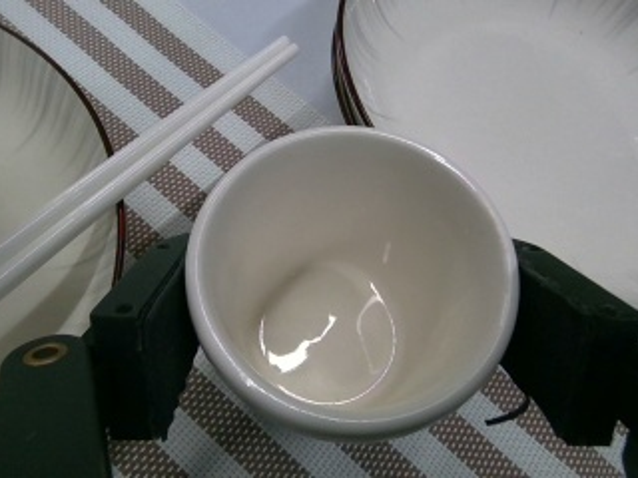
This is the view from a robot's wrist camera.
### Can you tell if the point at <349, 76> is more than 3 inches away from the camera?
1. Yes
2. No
1

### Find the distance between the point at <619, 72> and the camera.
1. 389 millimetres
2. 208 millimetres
2

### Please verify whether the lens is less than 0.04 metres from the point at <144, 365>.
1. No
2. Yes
1

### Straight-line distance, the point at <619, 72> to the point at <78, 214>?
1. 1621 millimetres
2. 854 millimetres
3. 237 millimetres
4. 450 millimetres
3

